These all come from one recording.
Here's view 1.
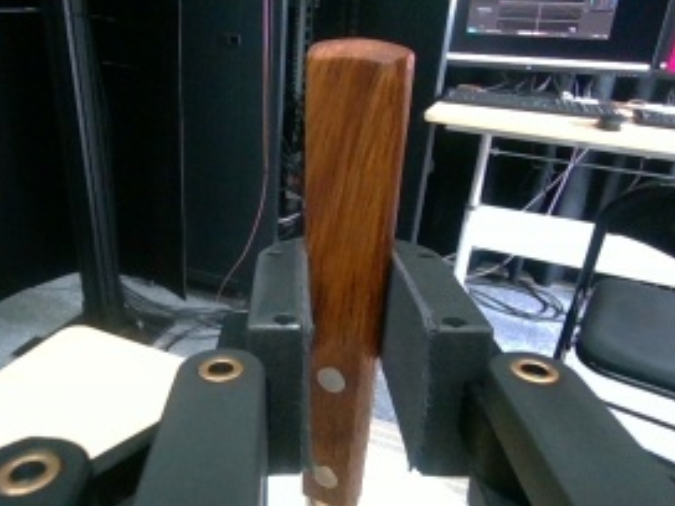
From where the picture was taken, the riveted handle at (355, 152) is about 8.3 centimetres away.
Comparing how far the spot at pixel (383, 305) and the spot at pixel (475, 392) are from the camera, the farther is the spot at pixel (383, 305).
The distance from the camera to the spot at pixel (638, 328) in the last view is 107.5 centimetres.
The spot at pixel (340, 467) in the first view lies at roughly 10.4 centimetres from the camera.
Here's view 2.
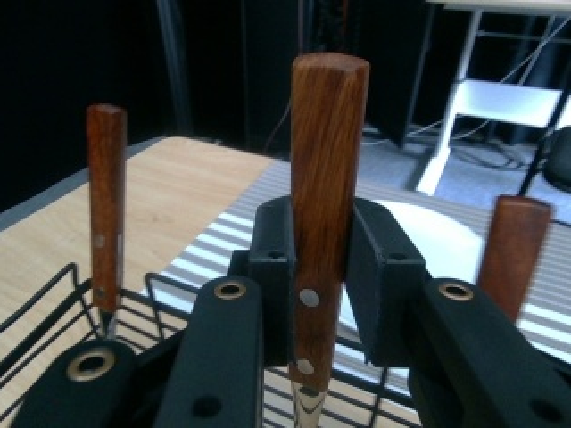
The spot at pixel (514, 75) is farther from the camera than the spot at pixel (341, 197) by 159.1 centimetres.
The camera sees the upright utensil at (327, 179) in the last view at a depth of 8.6 centimetres.
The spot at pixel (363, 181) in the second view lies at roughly 54.0 centimetres from the camera.
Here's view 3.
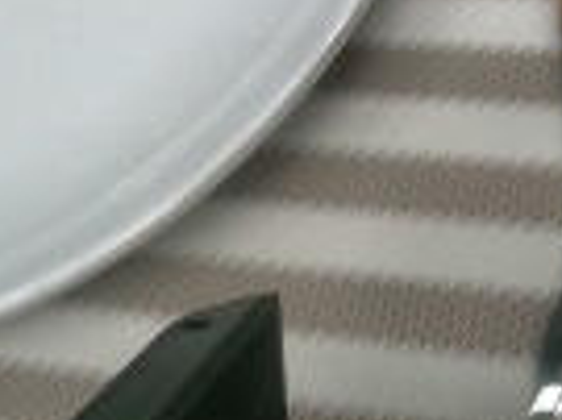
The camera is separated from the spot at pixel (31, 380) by 16.7 centimetres.
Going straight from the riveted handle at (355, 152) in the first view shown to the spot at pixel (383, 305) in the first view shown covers 2.8 centimetres.
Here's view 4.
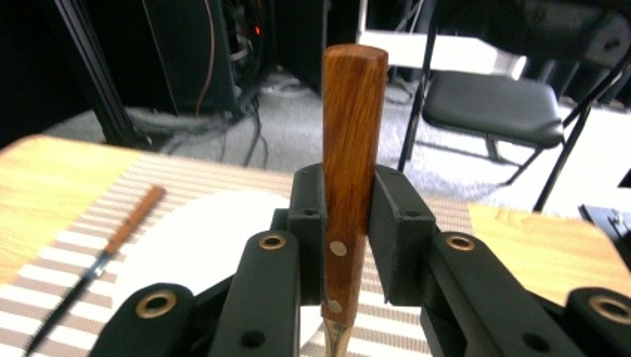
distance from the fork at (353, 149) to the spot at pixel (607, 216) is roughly 151.6 centimetres
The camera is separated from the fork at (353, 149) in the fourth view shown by 8.5 centimetres.
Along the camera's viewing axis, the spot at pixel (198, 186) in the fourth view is 42.0 centimetres out.
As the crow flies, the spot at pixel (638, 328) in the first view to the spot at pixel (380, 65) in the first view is 115.9 centimetres.
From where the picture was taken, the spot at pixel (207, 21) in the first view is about 143.5 centimetres away.
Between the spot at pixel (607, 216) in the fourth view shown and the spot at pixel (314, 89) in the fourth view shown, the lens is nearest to the spot at pixel (607, 216) in the fourth view shown.
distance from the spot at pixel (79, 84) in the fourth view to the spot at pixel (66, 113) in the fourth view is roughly 18.1 centimetres
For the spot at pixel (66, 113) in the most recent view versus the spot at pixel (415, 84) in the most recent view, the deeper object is the spot at pixel (415, 84) in the most recent view.
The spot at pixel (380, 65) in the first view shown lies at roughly 7.8 centimetres from the camera.
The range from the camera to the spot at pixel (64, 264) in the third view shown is 15.2 centimetres.
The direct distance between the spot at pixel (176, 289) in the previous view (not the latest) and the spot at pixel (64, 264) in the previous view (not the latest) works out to 2.0 centimetres.
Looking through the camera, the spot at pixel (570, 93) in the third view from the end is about 85.1 centimetres away.
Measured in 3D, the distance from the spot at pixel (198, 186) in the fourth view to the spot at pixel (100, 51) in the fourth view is 115.7 centimetres.
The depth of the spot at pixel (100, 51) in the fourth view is 122.5 centimetres.
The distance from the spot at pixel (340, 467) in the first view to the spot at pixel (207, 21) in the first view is 153.0 centimetres.
